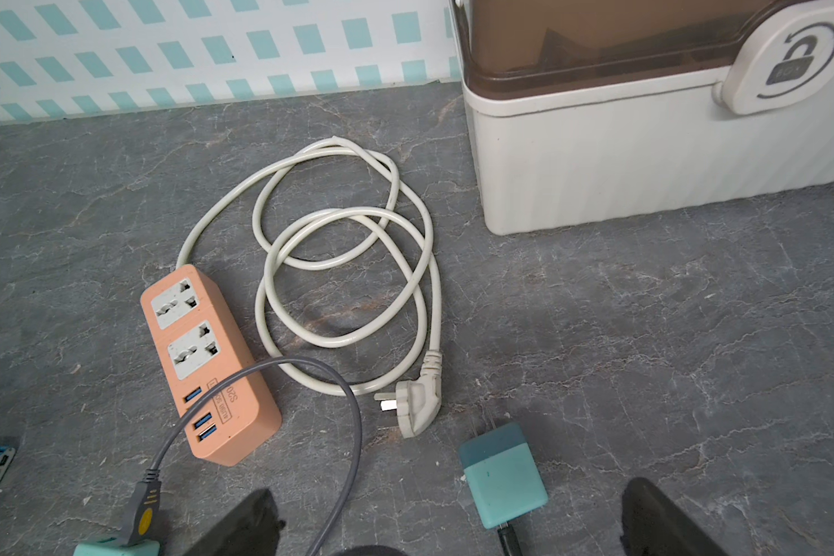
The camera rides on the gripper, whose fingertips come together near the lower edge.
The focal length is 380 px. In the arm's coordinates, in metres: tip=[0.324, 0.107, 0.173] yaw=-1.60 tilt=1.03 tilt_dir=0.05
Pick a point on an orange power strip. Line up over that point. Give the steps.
Orange power strip: at (210, 357)
Where the gripper would land: (478, 543)
Offset right in the image ≈ -0.193 m
Offset up in the image ≈ 0.110 m
Image right, in the arm's axes = (cos(yaw), sin(yaw)) = (cos(-1.60), sin(-1.60)) = (-0.029, -1.000)
Image up, in the arm's axes = (-sin(yaw), cos(yaw)) = (1.000, -0.029)
Move = offset right × image right + offset up × image up = -0.193 × (-0.029, -1.000) + 0.110 × (1.000, -0.029) = (0.116, 0.190) m
New position = tip + move = (0.324, 0.107) + (0.116, 0.190) = (0.440, 0.297) m
Length of the move = √(0.116² + 0.190²) = 0.223 m
Lined up before moving (within 0.02 m)? 0.223 ≥ 0.02, so no
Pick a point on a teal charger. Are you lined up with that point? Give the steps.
Teal charger: at (504, 482)
Where the gripper would land: (478, 543)
Offset right in the image ≈ 0.018 m
Offset up in the image ≈ 0.029 m
Image right, in the arm's axes = (cos(yaw), sin(yaw)) = (cos(-1.60), sin(-1.60)) = (-0.029, -1.000)
Image up, in the arm's axes = (-sin(yaw), cos(yaw)) = (1.000, -0.029)
Move = offset right × image right + offset up × image up = 0.018 × (-0.029, -1.000) + 0.029 × (1.000, -0.029) = (0.028, -0.019) m
New position = tip + move = (0.324, 0.107) + (0.028, -0.019) = (0.352, 0.088) m
Length of the move = √(0.028² + (-0.019)²) = 0.034 m
Lined up (within 0.02 m)? 0.034 ≥ 0.02, so no
